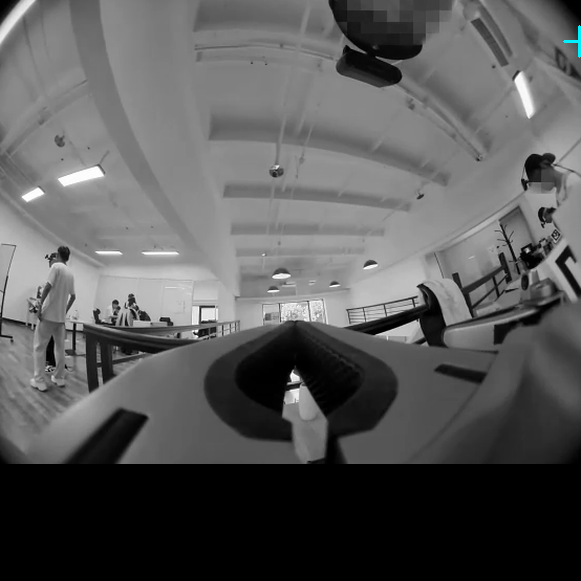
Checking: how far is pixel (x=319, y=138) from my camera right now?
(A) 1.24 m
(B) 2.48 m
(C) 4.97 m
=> B
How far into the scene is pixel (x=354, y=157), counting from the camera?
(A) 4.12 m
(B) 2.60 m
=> B
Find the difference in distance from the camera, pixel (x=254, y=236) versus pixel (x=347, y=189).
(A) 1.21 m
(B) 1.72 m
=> A
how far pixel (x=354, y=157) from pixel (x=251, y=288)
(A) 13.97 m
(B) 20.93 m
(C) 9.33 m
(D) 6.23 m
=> D
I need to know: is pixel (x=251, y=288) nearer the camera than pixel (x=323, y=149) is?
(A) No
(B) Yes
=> A
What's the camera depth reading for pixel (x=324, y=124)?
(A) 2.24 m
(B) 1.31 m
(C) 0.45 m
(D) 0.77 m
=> A
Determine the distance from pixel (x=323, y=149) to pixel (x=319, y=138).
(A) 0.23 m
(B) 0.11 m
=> A
